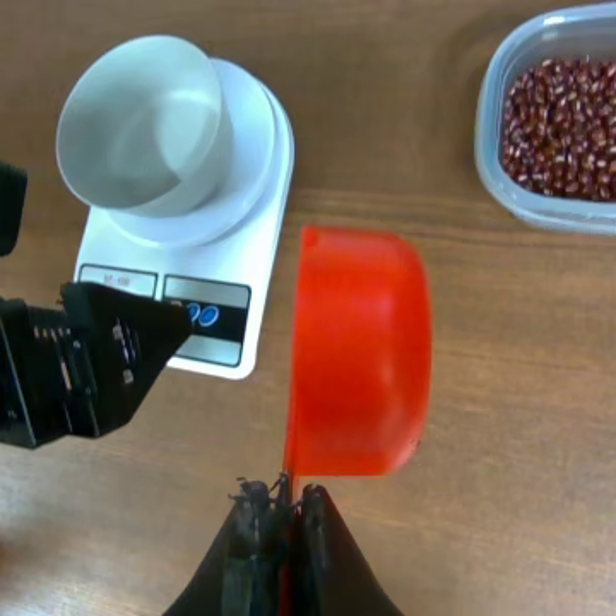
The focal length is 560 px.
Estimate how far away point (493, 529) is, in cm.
31.7
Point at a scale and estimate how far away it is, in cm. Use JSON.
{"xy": [192, 259], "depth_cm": 38.9}
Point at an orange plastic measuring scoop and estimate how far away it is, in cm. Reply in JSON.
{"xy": [360, 379], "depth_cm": 9.4}
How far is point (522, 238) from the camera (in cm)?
34.6
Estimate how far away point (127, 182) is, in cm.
38.7
